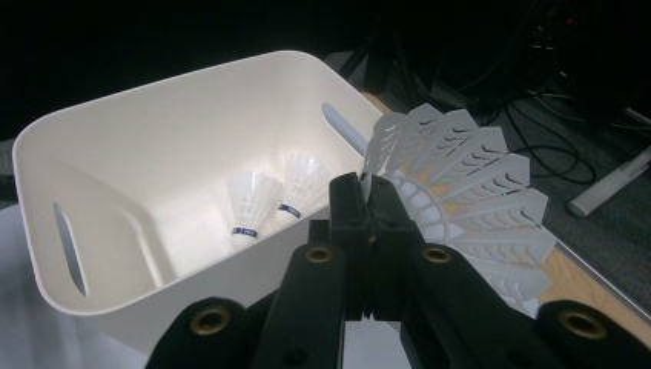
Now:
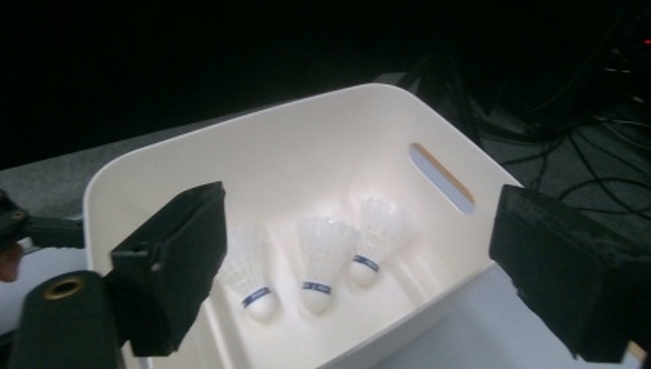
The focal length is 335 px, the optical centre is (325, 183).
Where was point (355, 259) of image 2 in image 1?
[280, 207]
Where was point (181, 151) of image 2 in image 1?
[108, 112]
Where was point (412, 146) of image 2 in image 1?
[324, 107]
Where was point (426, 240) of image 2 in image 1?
hidden
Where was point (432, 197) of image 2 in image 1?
[341, 150]
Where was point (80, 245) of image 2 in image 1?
[15, 197]
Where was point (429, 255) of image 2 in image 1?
hidden
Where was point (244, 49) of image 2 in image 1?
[189, 28]
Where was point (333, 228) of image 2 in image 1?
[257, 180]
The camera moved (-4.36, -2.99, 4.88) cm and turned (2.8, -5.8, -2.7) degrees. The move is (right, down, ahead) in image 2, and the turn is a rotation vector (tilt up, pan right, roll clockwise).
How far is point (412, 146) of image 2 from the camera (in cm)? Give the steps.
In image 1: (324, 107)
Lens distortion: small
Corrected for the turn = (324, 107) rotated by (-2.8, 5.8, 2.7) degrees = (361, 125)
Shift in x = 361 - 412 = -51 px
Pixels from centre = 361 - 325 = 36 px
Depth = (focal length * move right - pixels from centre * move ahead) / shift = (335 * (-4.36) - 36 * 4.88) / (-51) = (-1460.6 - 175.68) / (-51) = -1636.28 / (-51) = 32.1 cm
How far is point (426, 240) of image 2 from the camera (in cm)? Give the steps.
In image 1: hidden, so can't triangulate
Depth ≈ 32.8 cm
